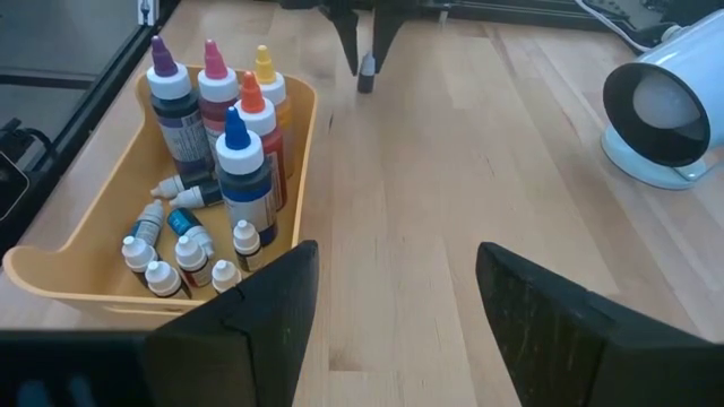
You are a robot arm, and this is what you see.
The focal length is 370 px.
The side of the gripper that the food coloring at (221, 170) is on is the left.
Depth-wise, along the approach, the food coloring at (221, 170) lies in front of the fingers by 12.3 cm.
